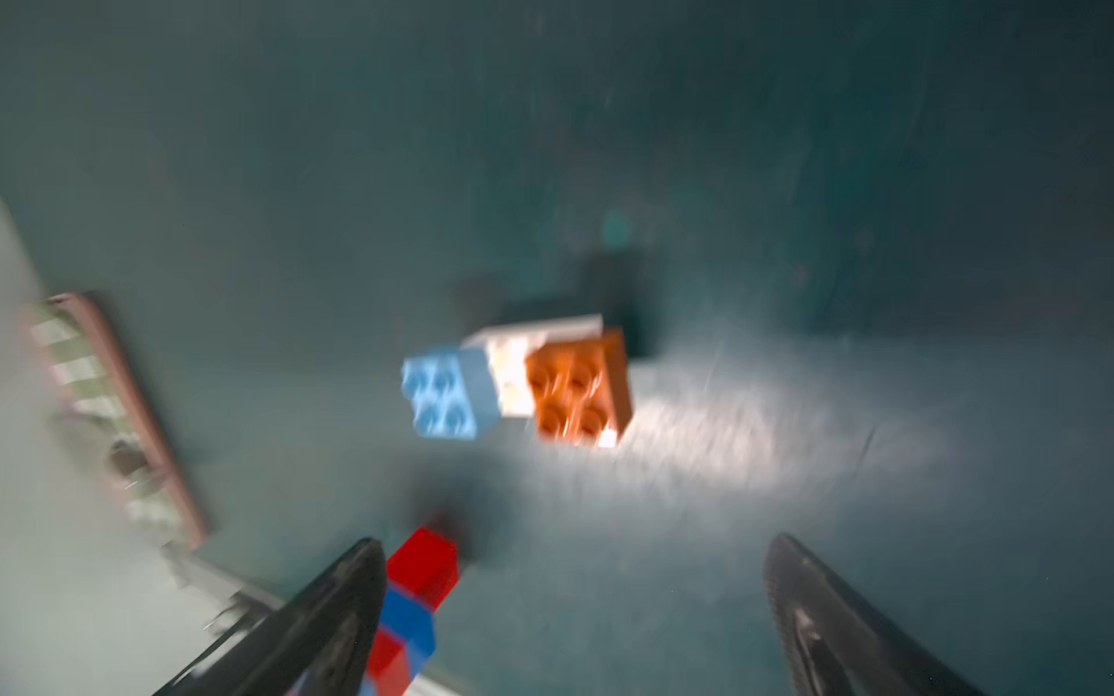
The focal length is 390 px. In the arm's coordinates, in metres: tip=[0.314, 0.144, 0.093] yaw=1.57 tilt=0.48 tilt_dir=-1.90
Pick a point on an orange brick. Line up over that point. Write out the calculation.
Orange brick: at (578, 370)
Where the gripper would land: (651, 412)
Gap right in the picture ≈ -0.018 m
Gap up in the picture ≈ 0.028 m
Picture right, in the arm's axes = (cos(yaw), sin(yaw)) = (cos(1.57), sin(1.57)) = (0.001, 1.000)
Picture up, in the arm's axes = (-sin(yaw), cos(yaw)) = (-1.000, 0.001)
Move = gap right · picture right + gap up · picture up = -0.018 · (0.001, 1.000) + 0.028 · (-1.000, 0.001) = (-0.028, -0.018) m
New position = tip + move = (0.314, 0.144) + (-0.028, -0.018) = (0.286, 0.126) m
Distance to move = √((-0.028)² + (-0.018)²) = 0.033 m
Lined up before moving (within 0.02 m)? 0.033 ≥ 0.02, so no
